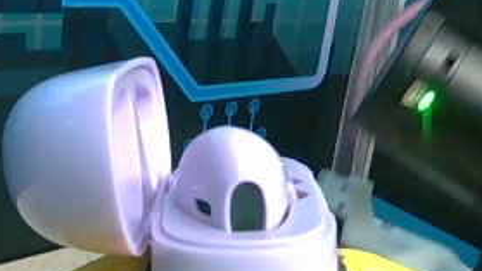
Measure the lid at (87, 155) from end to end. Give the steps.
Actual size ≈ 1.9 cm
Edges: (87, 69), (87, 249)
Size in the image = 249 − 69 = 180 px
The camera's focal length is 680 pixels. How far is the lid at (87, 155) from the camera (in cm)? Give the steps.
Depth = focal length × actual size / size in the image = 680 × 1.9 / 180 = 7.2 cm
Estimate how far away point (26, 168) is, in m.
0.070
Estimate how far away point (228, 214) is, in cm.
6.7
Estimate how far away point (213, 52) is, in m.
0.744
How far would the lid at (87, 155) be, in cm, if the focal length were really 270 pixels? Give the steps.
Depth = focal length × actual size / size in the image = 270 × 1.9 / 180 = 2.9 cm
